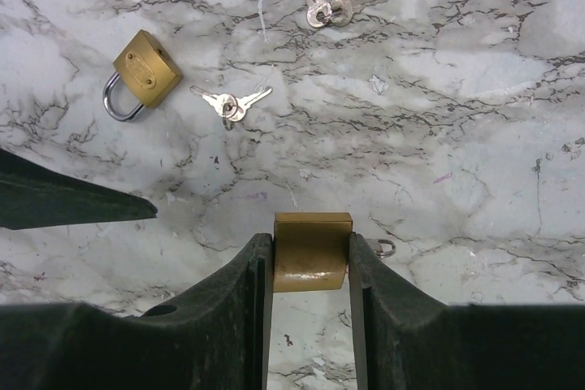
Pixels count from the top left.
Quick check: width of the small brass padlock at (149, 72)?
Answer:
Something like 3.7 cm.
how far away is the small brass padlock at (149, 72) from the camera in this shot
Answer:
Its depth is about 21.7 cm.
